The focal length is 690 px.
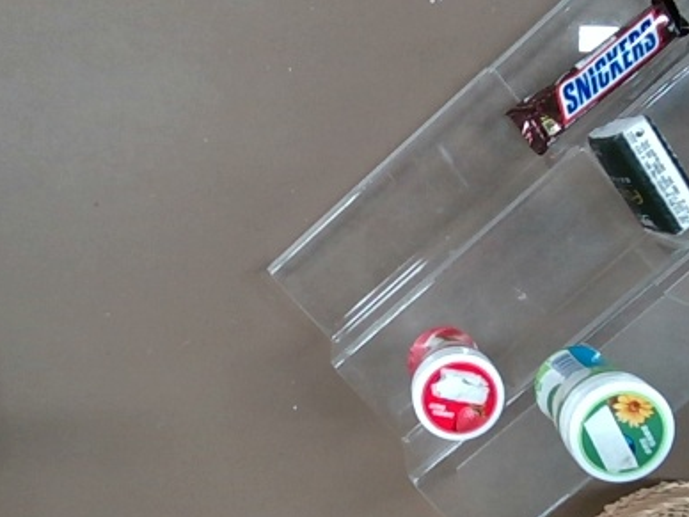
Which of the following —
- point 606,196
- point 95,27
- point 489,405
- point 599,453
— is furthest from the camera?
point 95,27

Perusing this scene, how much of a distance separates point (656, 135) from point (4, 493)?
0.593 metres

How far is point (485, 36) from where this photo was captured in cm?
54.2

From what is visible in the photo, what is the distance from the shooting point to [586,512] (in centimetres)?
58.1

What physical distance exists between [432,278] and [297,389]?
170 millimetres

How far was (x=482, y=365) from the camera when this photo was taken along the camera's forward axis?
0.399m

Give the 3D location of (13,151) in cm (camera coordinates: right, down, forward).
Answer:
(-26.7, -8.5, 56.4)

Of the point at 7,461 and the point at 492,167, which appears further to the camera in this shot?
the point at 7,461

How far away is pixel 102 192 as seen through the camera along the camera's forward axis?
0.566 m

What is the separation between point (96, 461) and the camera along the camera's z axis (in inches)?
23.30

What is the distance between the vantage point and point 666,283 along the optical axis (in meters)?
0.415

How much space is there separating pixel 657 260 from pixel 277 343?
0.302m

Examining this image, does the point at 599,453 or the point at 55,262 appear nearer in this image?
the point at 599,453

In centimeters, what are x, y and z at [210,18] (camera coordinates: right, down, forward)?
(-10.4, -18.6, 54.8)

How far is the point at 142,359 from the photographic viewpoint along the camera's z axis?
0.580 meters

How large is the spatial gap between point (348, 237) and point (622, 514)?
322 millimetres

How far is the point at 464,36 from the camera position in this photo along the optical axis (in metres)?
0.542

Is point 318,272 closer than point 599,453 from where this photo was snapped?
No

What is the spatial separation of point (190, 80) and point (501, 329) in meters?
0.309

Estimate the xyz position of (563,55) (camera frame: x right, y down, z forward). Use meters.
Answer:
(0.173, -0.159, 0.541)

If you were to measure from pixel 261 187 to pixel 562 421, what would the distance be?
31.3 centimetres

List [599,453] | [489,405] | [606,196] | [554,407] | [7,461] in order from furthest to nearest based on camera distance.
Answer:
[7,461] > [606,196] > [489,405] > [554,407] > [599,453]

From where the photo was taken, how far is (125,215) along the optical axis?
56.7 centimetres
